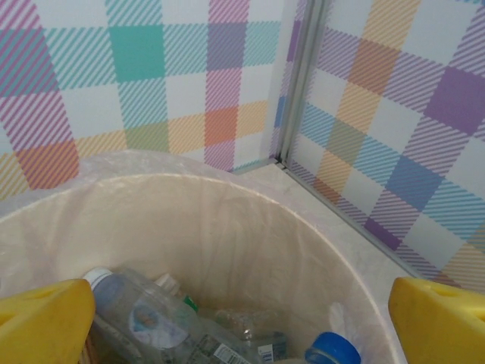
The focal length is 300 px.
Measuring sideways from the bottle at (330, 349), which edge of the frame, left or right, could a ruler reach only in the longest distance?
Left.

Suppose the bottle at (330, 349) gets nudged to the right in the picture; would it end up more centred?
No.

